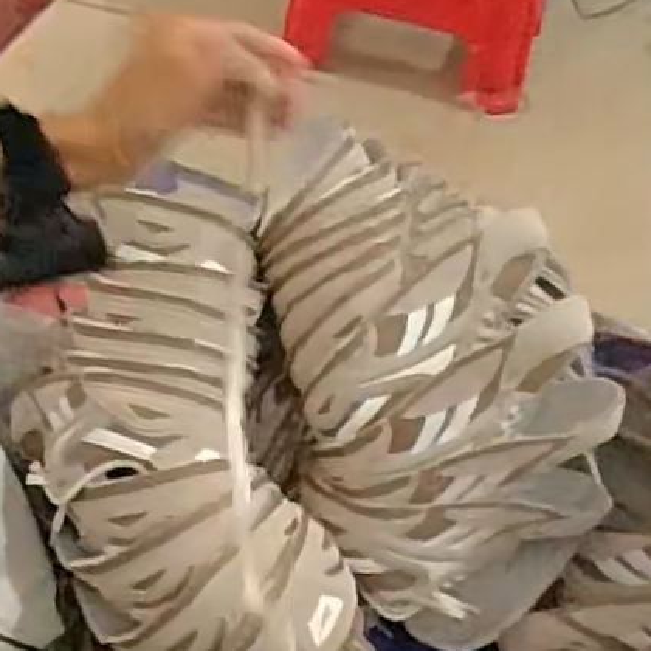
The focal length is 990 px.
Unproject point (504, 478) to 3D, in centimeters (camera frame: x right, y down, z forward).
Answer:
(13.4, 11.6, 75.0)

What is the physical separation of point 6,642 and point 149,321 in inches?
10.35

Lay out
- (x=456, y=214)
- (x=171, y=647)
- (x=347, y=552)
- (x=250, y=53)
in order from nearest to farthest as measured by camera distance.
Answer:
(x=250, y=53) < (x=171, y=647) < (x=347, y=552) < (x=456, y=214)

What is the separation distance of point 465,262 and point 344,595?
0.269 m

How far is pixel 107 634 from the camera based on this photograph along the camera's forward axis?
2.284 ft

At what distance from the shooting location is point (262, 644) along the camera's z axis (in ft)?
2.167

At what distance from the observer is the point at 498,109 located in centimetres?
158.7

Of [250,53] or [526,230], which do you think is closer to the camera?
[250,53]

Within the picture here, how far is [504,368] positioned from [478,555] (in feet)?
0.506

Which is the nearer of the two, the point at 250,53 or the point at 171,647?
the point at 250,53

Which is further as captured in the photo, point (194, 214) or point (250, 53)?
point (194, 214)

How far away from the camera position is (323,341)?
0.799 metres

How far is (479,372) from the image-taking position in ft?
2.405

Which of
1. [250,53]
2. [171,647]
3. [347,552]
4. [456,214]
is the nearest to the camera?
[250,53]

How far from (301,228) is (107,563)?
0.337 meters

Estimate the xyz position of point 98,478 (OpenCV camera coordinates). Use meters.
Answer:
(-0.165, 0.111, 0.704)

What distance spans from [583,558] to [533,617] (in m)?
0.065

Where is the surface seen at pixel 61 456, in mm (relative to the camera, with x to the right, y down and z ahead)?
(-199, 99, 732)

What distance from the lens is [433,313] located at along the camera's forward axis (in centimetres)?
76.9

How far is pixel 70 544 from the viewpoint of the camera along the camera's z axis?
73.5 centimetres

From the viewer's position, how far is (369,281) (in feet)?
2.628

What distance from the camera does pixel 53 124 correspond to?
491mm

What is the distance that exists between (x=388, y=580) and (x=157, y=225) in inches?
13.33
